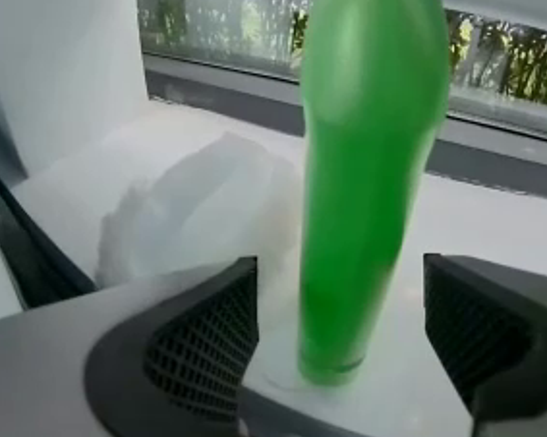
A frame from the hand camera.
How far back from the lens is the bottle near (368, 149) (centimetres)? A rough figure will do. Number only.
7
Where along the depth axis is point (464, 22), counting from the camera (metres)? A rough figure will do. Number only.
0.27
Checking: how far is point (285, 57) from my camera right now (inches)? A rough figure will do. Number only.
18
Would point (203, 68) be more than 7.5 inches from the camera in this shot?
Yes
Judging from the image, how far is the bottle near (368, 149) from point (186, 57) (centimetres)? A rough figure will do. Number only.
55
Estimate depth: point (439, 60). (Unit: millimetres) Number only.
51
